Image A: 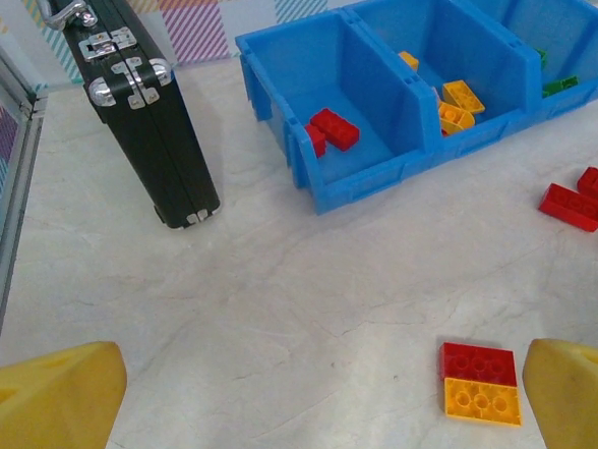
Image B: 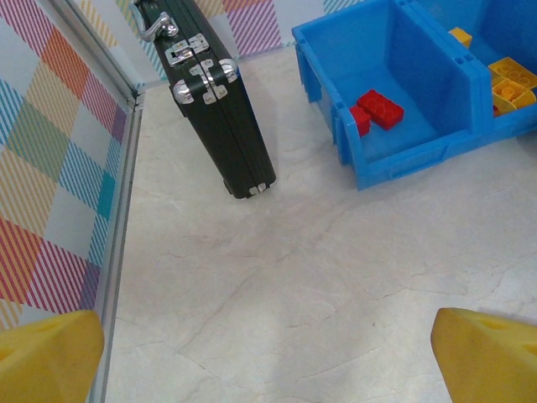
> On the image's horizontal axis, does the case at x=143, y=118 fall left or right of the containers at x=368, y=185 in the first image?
left
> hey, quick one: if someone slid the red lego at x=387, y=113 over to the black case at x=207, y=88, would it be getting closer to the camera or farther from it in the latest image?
closer
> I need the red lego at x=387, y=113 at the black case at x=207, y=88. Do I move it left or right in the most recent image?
left
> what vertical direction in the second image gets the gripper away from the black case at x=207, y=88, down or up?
down
